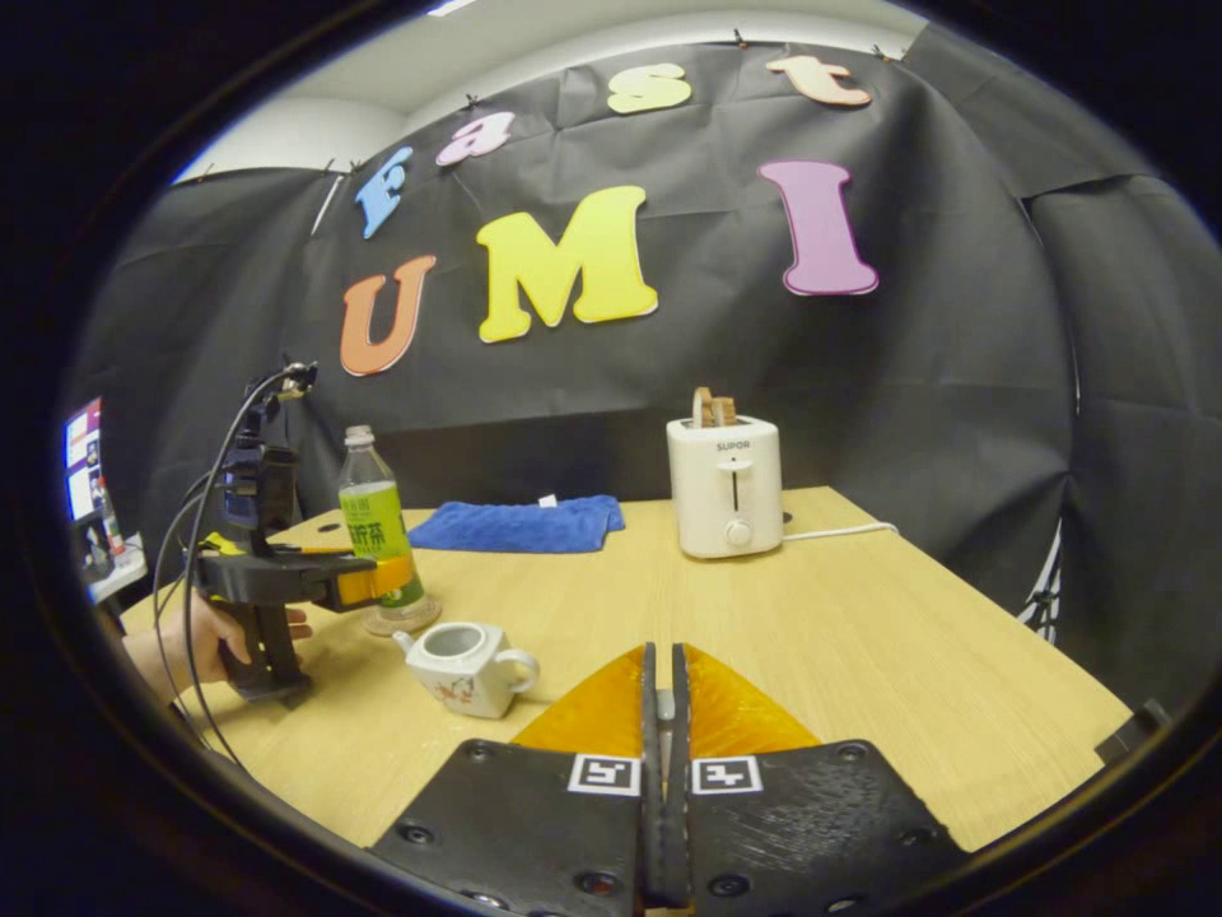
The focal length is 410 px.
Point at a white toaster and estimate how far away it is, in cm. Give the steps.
Pixel: (724, 456)
Edges: (673, 490), (781, 483)
Size in the image = √((781 − 673)² + (490 − 483)²) = 108 px
Real size ≈ 12.2 cm
Depth = focal length × real size / size in the image = 410 × 12.2 / 108 = 46.3 cm
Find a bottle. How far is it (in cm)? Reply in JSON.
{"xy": [368, 494], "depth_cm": 28.3}
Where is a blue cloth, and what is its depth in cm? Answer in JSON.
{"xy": [527, 530], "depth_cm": 57.1}
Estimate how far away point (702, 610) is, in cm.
34.8
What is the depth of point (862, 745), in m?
0.061
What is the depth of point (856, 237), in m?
0.499
